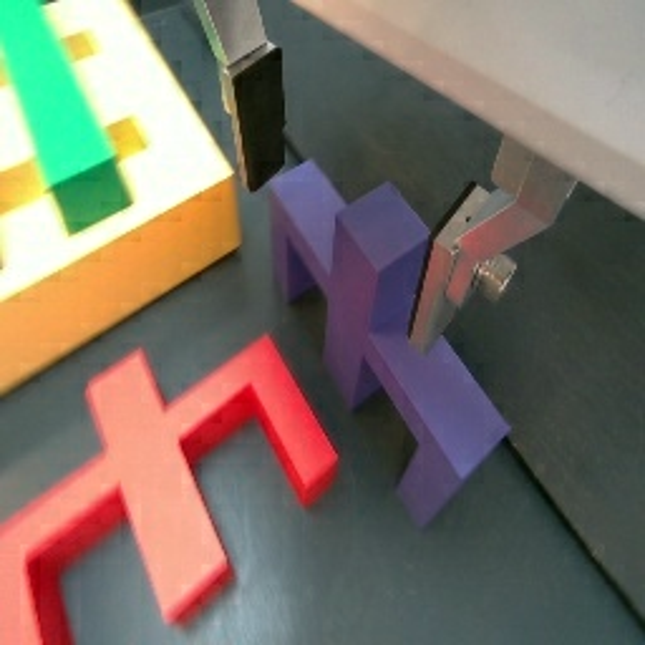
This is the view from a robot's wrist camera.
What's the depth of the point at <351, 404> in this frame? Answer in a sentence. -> The range from the camera to the point at <351, 404> is 9.2 inches.
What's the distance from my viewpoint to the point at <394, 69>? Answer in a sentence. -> The estimated depth of the point at <394, 69> from the camera is 10.9 inches.
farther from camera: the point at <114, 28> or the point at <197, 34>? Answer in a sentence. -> Of the two, the point at <114, 28> and the point at <197, 34>, the farther is the point at <197, 34>.
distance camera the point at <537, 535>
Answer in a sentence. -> The camera sees the point at <537, 535> at a depth of 8.4 inches.
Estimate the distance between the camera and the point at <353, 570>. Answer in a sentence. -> The distance from the camera to the point at <353, 570> is 8.0 inches.
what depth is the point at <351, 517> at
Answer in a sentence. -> The z-distance from the camera to the point at <351, 517> is 8.4 inches.
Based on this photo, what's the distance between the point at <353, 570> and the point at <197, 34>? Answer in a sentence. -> The actual distance between the point at <353, 570> and the point at <197, 34> is close to 16.6 inches.
